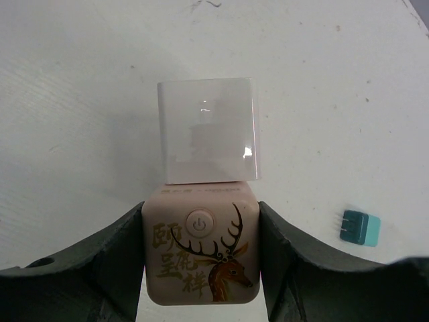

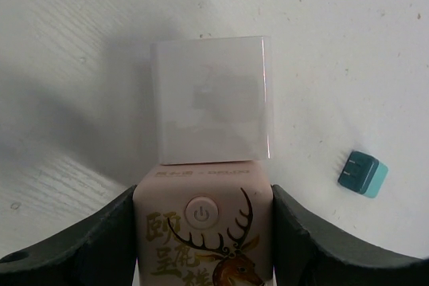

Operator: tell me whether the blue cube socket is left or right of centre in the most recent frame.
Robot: right
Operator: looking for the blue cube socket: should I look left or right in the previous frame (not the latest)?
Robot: right
